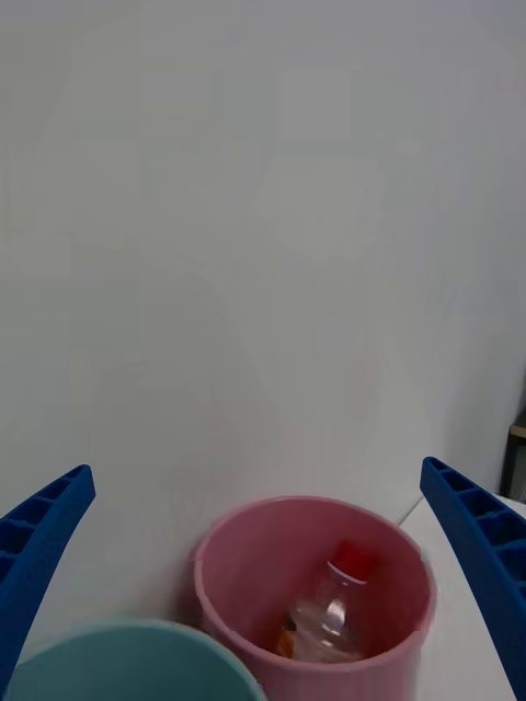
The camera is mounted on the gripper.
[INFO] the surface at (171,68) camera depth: 24 cm.
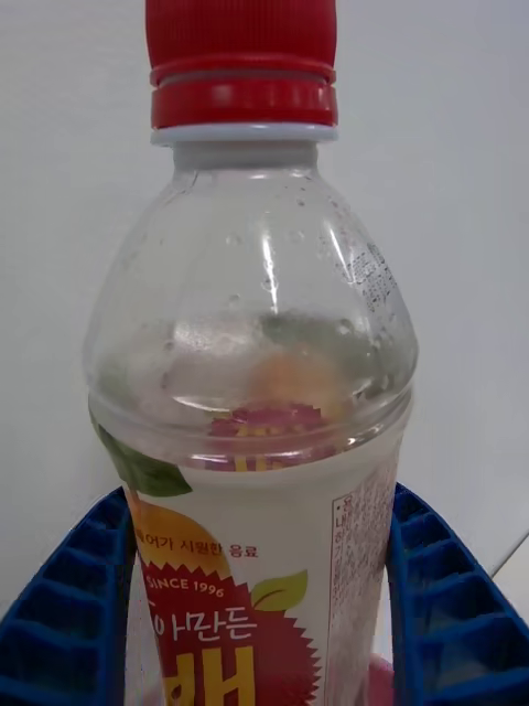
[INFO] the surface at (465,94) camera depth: 26 cm.
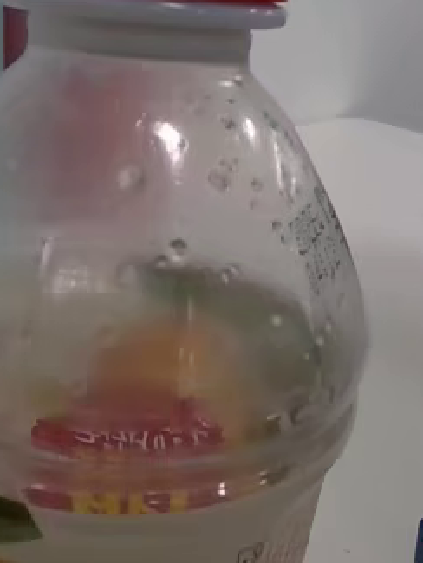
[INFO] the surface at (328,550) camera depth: 25 cm.
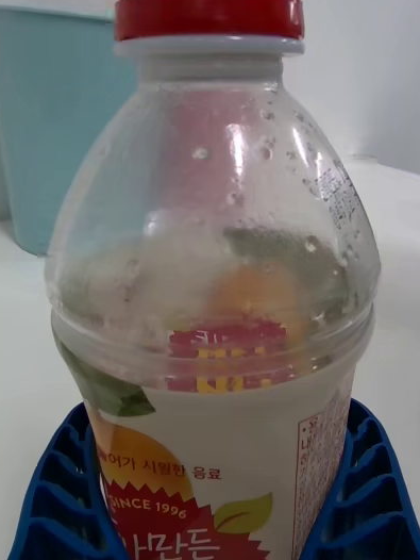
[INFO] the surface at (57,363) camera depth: 30 cm.
